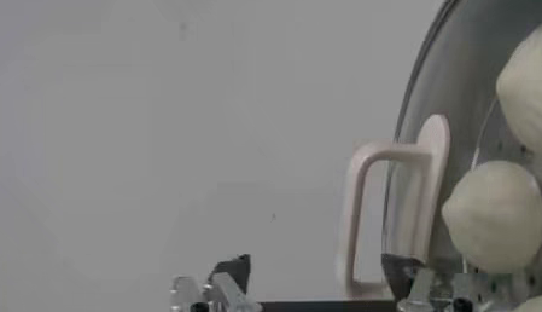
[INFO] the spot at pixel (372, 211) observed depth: 0.520 m
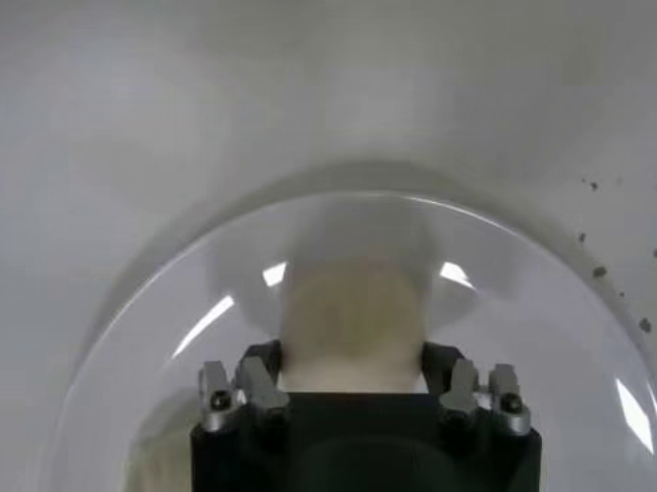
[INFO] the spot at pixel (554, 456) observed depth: 0.239 m
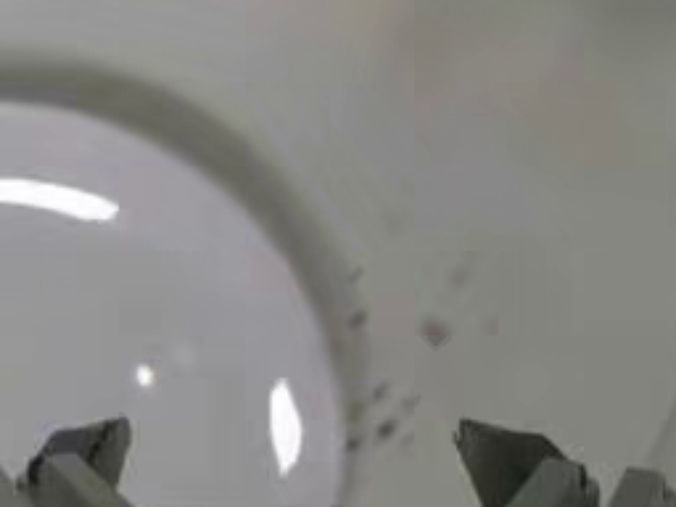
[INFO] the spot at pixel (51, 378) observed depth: 0.394 m
